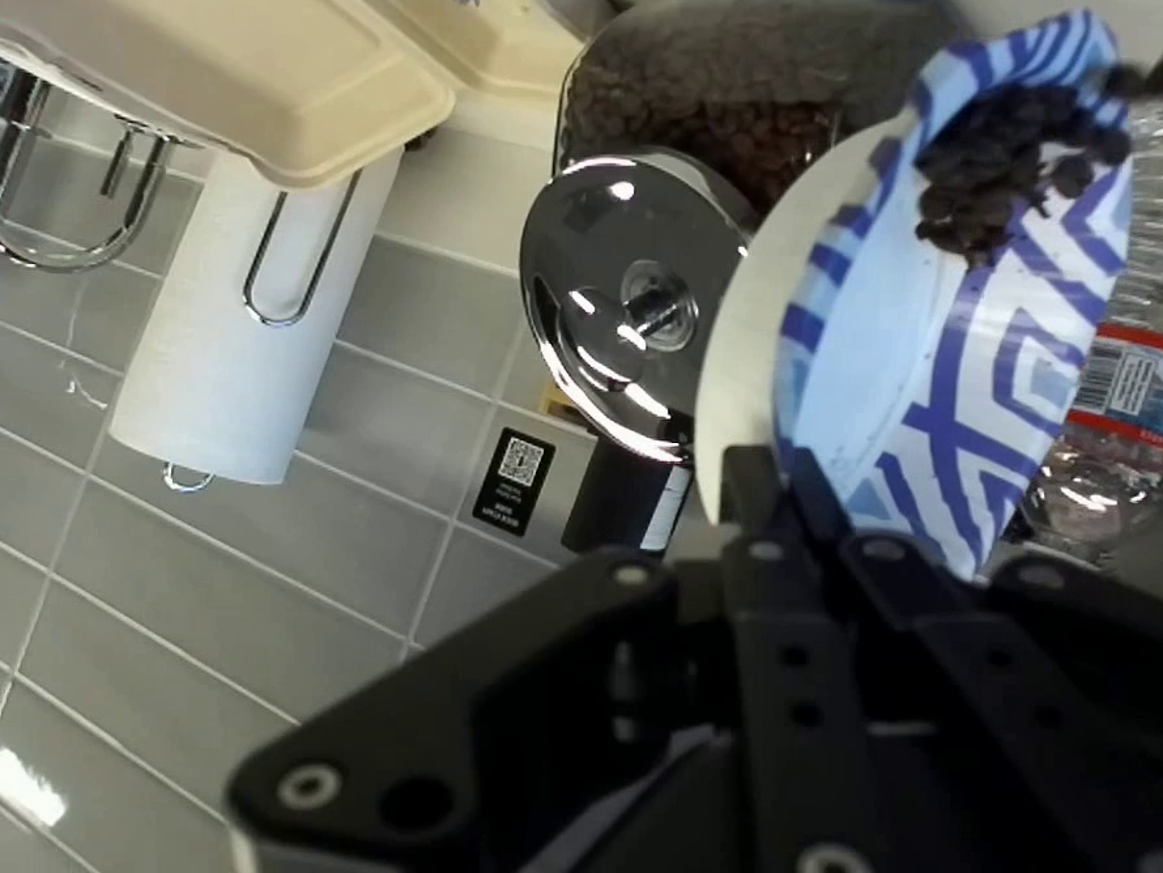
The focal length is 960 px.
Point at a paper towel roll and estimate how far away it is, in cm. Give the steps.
Pixel: (226, 365)
Edge pixels: (170, 266), (337, 327)
Span in the image = √((337 - 170)² + (327 - 266)²) = 178 px
Real span ≈ 12.8 cm
Depth = focal length · real span / span in the image = 960 · 12.8 / 178 = 69.0 cm
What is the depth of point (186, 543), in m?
0.846
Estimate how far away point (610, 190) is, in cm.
35.7
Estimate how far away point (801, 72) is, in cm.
33.5
